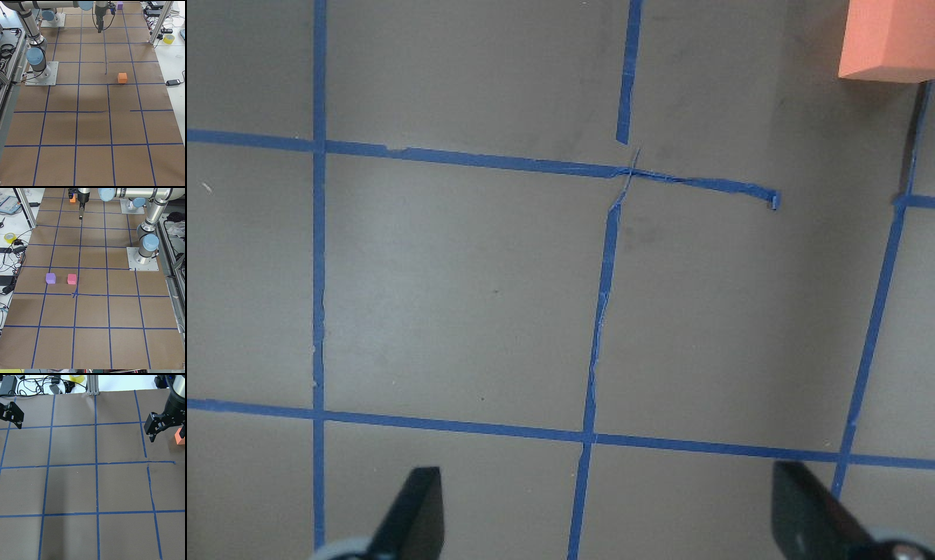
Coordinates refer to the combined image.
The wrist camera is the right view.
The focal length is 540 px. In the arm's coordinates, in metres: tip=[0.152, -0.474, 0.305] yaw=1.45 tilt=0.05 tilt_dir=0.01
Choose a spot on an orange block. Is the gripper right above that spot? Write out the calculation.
Orange block: at (888, 41)
Spot straight below the gripper: (577, 294)
Gap right in the image ~ 0.216 m
Gap up in the image ~ 0.185 m
Image right, in the arm's axes = (cos(yaw), sin(yaw)) = (cos(1.45), sin(1.45)) = (0.121, 0.993)
Image up, in the arm's axes = (-sin(yaw), cos(yaw)) = (-0.993, 0.121)
Move = gap right * image right + gap up * image up = 0.216 * (0.121, 0.993) + 0.185 * (-0.993, 0.121) = (-0.158, 0.237) m
Target = tip + move = (0.152, -0.474) + (-0.158, 0.237) = (-0.006, -0.237) m
Length of the move = sqrt((-0.158)**2 + 0.237**2) = 0.285 m
Lined up (within 0.02 m)? 0.285 >= 0.02, so no
